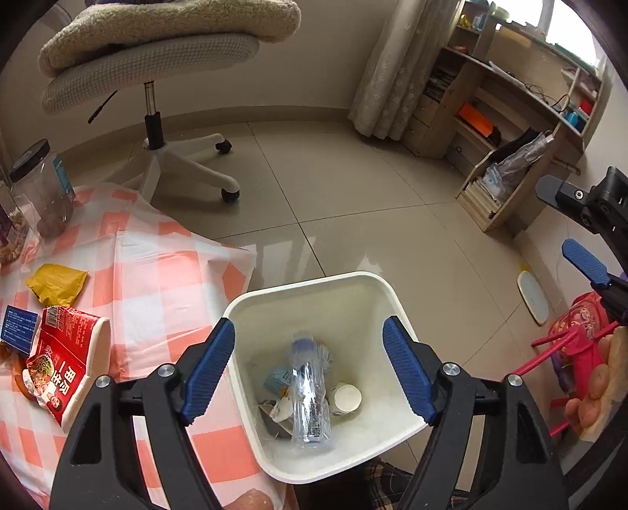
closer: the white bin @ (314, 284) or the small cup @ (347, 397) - the white bin
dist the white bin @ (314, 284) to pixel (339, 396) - 237 millimetres
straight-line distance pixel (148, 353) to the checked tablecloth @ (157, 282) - 90 millimetres
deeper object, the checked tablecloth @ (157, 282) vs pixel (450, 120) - pixel (450, 120)
